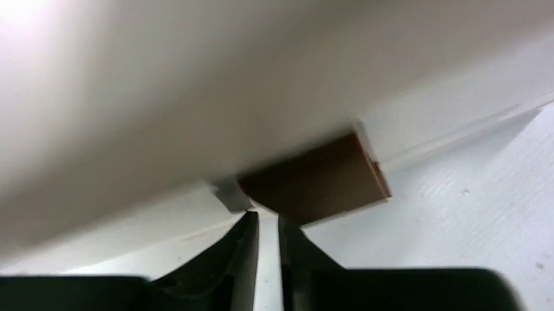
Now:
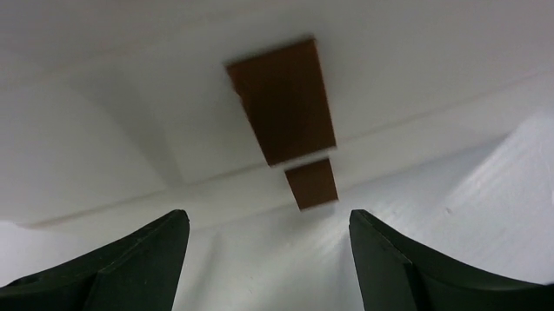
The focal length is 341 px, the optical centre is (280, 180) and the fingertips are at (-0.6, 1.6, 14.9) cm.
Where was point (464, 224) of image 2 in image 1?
[480, 201]
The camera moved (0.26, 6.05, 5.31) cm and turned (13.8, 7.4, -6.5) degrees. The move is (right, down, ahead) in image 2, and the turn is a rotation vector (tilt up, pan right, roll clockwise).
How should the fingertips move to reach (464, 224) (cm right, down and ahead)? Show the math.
Same point in image 1: (480, 201)
Lens distortion: small
Without the rotation = (480, 201) rotated by (-13.8, -7.4, 6.5) degrees = (425, 302)
Disparity in y = 302 - 224 = 78 px
Pixels from centre = 302 - 180 = 122 px
Depth = (focal length * move down - pixels from centre * move ahead) / disparity = (341 * 6.05 - 122 * 5.31) / 78 = (2063.05 - 647.82) / 78 = 1415.23 / 78 = 18.1 cm
Right of the camera = (x - centre x) * depth / focal length = (464 - 280) * 18.1 / 341 = 9.8 cm
Down from the camera = (y - centre y) * depth / focal length = (224 - 180) * 18.1 / 341 = 2.3 cm
From the fingertips = (right, down, depth) - fingertips = (9.8, 2.3, 18.1) - (-0.6, 1.6, 14.9) = (10.4, 0.7, 3.2) cm
Is that point where the fingertips would close? no
